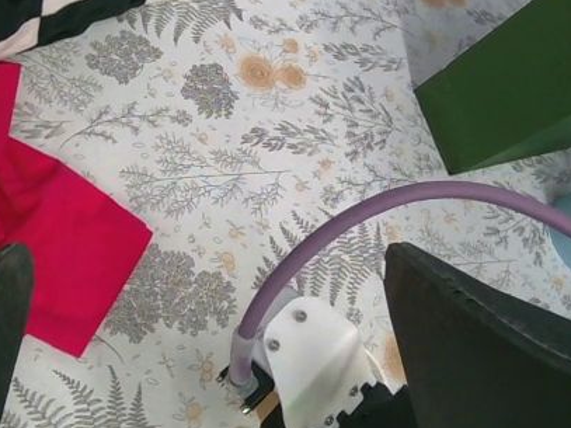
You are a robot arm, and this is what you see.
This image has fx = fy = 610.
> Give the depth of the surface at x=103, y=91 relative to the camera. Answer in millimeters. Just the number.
538
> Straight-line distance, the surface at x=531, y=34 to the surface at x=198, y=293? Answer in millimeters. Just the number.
378
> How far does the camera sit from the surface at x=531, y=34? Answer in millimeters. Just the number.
560
